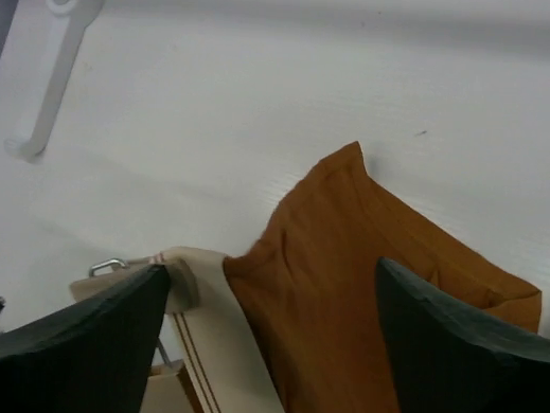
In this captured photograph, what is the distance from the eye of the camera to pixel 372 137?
30.2 cm

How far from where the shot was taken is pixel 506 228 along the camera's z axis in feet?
0.83

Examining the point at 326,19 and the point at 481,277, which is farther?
the point at 326,19

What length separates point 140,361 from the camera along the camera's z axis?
0.12 m

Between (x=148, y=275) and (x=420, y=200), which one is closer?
(x=148, y=275)

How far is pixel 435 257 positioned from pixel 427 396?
0.18 metres

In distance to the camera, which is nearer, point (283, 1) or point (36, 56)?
point (283, 1)

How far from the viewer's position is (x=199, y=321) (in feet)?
0.52

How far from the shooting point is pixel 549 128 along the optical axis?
253 mm

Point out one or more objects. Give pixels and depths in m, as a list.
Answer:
- end clip [185, 283]: 0.152 m
- underwear [368, 308]: 0.279 m

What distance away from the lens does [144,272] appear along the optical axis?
0.431 feet

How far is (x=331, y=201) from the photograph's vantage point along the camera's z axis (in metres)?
0.30

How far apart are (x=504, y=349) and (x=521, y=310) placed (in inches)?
7.93

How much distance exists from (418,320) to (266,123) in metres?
0.27

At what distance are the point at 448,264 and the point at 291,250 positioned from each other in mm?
108

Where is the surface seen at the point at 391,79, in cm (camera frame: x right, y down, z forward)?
(8.5, -9.2, 30.3)

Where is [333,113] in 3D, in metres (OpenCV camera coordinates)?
(0.044, -0.070, 0.319)

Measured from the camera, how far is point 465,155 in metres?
0.27
